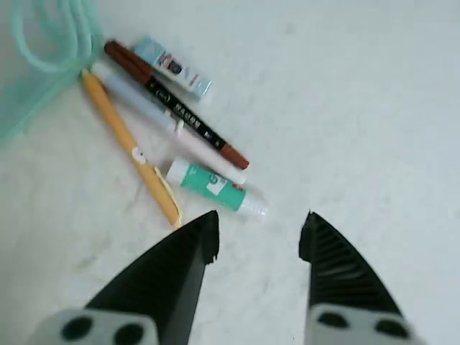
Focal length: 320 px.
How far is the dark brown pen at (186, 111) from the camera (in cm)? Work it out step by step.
Physical size: about 14.2 cm
Edge pixels: (108, 41), (247, 166)
Size in the image = sqrt((247 - 108)^2 + (166 - 41)^2) = 187 px
Depth = focal length * physical size / size in the image = 320 * 14.2 / 187 = 24.3 cm
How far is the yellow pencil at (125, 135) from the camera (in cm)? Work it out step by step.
Physical size: about 13.5 cm
Edge pixels: (83, 70), (180, 221)
Size in the image = sqrt((180 - 83)^2 + (221 - 70)^2) = 179 px
Depth = focal length * physical size / size in the image = 320 * 13.5 / 179 = 24.1 cm
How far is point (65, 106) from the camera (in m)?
0.241
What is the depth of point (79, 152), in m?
0.242
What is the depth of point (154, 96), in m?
0.255
